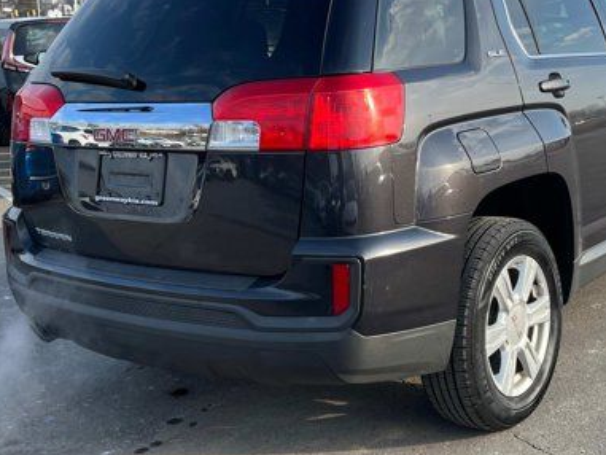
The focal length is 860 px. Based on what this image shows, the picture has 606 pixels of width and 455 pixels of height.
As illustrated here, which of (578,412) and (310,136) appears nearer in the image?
(310,136)

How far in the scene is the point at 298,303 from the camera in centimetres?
273

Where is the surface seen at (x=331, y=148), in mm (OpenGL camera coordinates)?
(88, 241, -2640)

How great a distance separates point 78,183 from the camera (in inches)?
126

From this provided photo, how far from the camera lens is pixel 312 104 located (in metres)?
2.65

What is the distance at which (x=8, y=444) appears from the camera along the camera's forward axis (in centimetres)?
349

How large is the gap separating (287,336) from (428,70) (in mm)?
1003

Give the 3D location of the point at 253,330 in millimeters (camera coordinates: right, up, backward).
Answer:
(-154, -325, -2787)

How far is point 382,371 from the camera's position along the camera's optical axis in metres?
2.83

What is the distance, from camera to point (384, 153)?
269 cm

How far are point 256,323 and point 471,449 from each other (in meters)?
1.01

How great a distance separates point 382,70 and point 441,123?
286mm

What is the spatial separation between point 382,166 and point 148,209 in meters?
0.84

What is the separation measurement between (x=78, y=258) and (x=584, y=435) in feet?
6.56

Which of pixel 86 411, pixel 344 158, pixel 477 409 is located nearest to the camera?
pixel 344 158

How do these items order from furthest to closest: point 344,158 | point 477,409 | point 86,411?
point 86,411 > point 477,409 > point 344,158

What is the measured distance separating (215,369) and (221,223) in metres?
0.50

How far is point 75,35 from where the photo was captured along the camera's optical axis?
11.3 ft

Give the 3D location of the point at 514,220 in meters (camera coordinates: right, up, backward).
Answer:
(0.80, 0.03, -3.22)

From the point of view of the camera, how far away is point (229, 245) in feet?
9.33

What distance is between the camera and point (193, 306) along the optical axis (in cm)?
289

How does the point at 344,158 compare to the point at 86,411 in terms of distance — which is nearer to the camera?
the point at 344,158

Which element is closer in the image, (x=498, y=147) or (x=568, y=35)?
(x=498, y=147)
